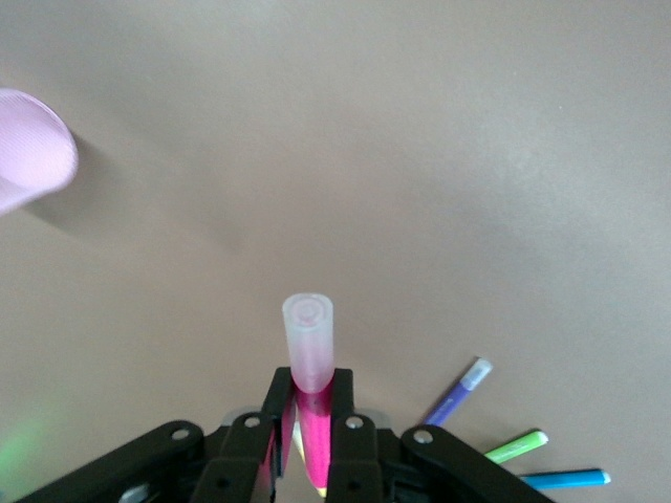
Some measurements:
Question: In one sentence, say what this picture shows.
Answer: The picture shows a black gripper grasping a marker above a plain surface, with other markers and a pale cup-like object nearby.

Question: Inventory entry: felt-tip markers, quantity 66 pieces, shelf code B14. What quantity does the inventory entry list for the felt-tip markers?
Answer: 66 pieces

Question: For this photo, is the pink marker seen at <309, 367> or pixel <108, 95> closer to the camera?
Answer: The pink marker seen at <309, 367>

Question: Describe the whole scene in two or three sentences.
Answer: A black gripper holds a pink marker with a pale, translucent cap over a plain greyish surface. More markers, in purple, green and blue, lie to the lower right. A pale pinkish-lilac cup-like object is partly in view at the left edge.

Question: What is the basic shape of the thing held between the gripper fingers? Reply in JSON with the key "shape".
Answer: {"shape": "cylinder"}

